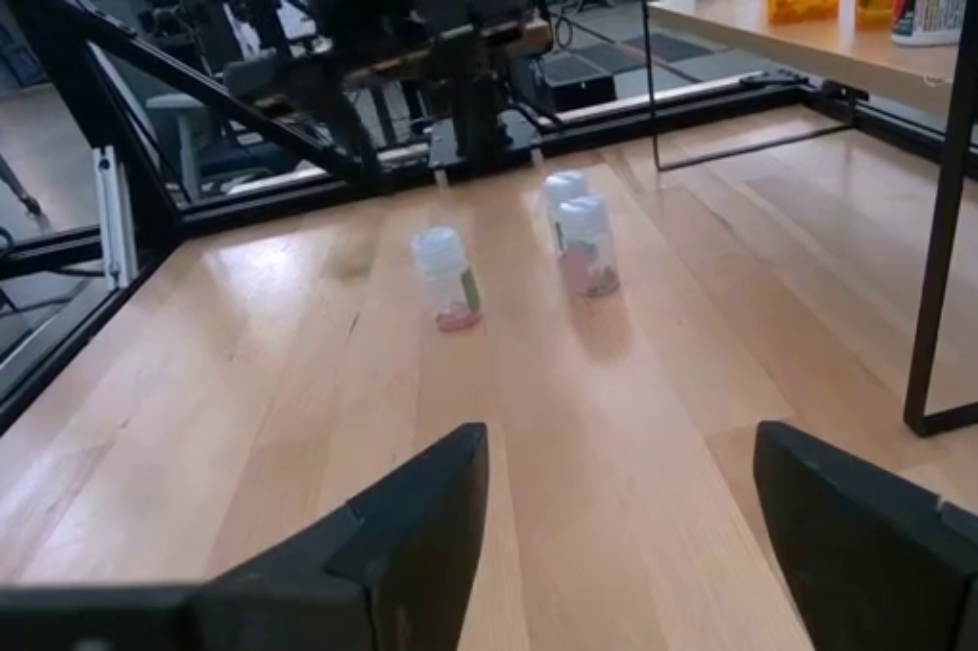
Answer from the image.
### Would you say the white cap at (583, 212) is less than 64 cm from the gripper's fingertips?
yes

